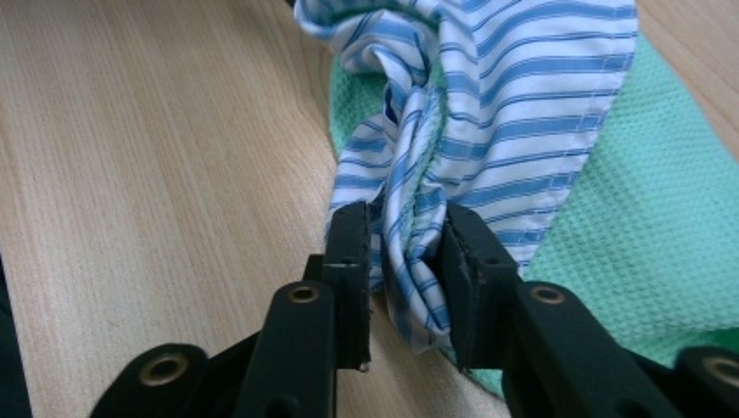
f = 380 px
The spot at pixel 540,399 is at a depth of 6.0 cm.
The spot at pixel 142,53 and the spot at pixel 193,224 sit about 7.7 cm from each other.
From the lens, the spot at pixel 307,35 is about 15.3 cm away.
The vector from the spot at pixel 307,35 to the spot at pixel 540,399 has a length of 14.6 cm.
